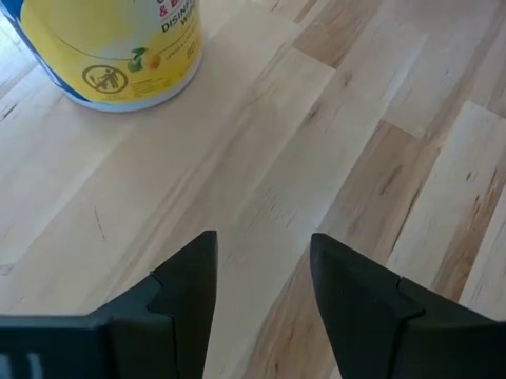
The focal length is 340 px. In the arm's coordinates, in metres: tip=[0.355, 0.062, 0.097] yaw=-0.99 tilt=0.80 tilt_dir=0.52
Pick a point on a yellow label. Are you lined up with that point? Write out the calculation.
Yellow label: pixel (110, 53)
Where the gripper would land if lowered vertically: (247, 296)
Offset right in the image ~ -0.075 m
Offset up in the image ~ 0.110 m
Image right, in the arm's axes = (cos(yaw), sin(yaw)) = (cos(-0.99), sin(-0.99)) = (0.549, -0.836)
Image up, in the arm's axes = (-sin(yaw), cos(yaw)) = (0.836, 0.549)
Move = offset right * image right + offset up * image up = -0.075 * (0.549, -0.836) + 0.110 * (0.836, 0.549) = (0.051, 0.123) m
Target = tip + move = (0.355, 0.062) + (0.051, 0.123) = (0.406, 0.185) m
Distance to move = sqrt(0.051**2 + 0.123**2) = 0.133 m
Lined up (within 0.02 m)? 0.133 >= 0.02, so no
